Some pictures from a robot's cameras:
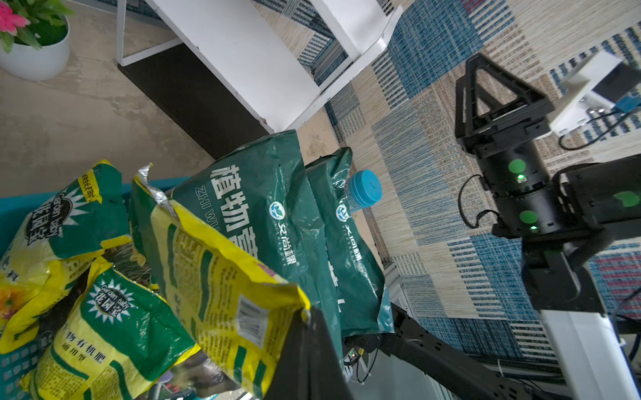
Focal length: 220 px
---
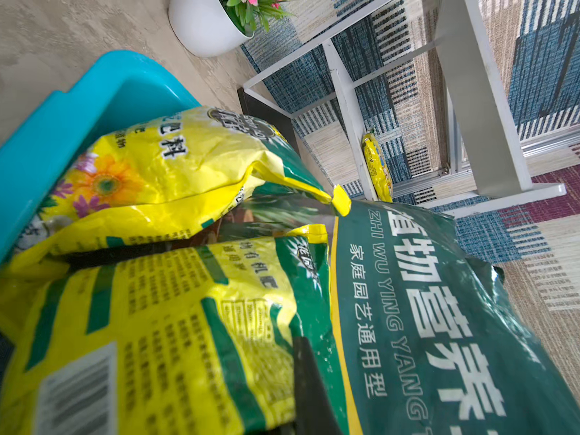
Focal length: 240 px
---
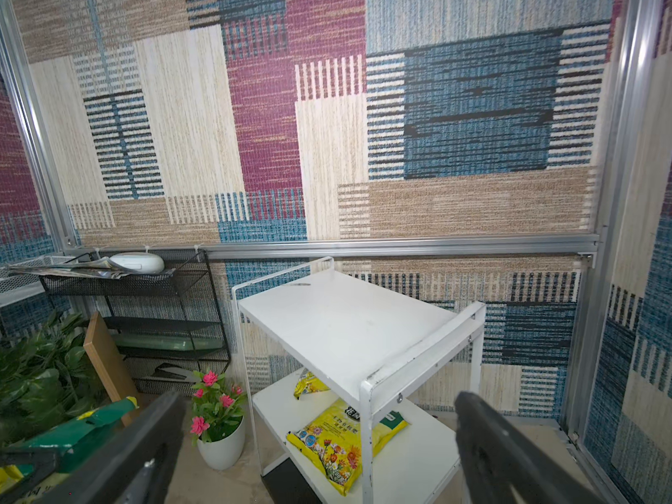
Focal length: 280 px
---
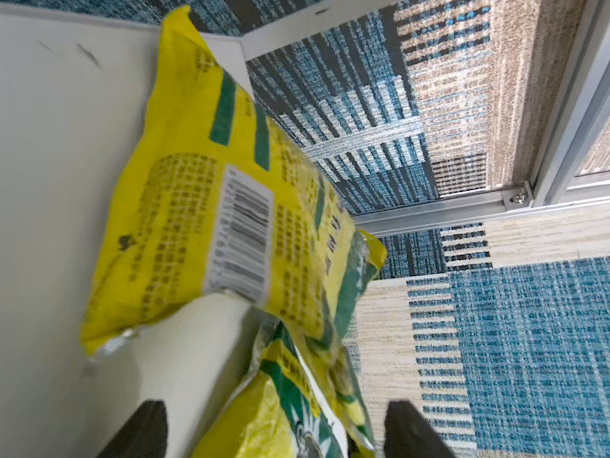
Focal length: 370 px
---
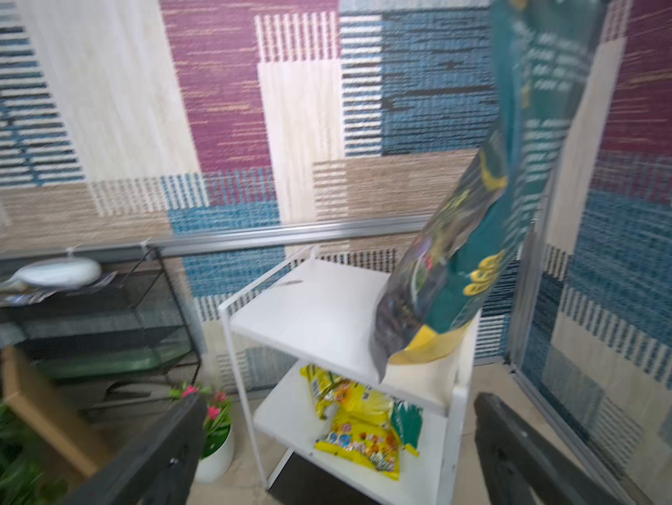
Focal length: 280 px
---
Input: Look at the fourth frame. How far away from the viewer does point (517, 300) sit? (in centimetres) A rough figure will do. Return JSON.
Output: {"estimate_cm": 55}
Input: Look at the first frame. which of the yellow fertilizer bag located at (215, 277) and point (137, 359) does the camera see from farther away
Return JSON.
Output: {"estimate": "point (137, 359)"}
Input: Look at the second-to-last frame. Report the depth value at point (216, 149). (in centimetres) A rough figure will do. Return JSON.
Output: {"estimate_cm": 10}
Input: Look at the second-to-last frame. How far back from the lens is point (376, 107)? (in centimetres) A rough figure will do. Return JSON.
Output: {"estimate_cm": 35}
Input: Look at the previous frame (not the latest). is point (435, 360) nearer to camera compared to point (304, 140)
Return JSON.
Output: {"estimate": false}
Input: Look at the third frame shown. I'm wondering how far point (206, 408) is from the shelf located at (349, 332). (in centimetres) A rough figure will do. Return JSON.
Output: {"estimate_cm": 37}
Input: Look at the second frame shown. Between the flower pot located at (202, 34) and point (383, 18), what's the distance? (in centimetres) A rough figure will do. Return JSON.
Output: {"estimate_cm": 38}
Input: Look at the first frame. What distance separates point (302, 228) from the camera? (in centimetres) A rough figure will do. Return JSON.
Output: {"estimate_cm": 23}
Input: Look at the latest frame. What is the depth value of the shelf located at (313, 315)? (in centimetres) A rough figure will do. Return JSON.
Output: {"estimate_cm": 38}
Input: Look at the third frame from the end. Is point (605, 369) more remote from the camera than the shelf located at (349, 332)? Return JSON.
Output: {"estimate": true}
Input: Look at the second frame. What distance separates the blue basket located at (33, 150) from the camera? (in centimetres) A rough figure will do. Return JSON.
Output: {"estimate_cm": 9}
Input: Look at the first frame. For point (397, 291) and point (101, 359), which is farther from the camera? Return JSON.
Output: {"estimate": "point (397, 291)"}
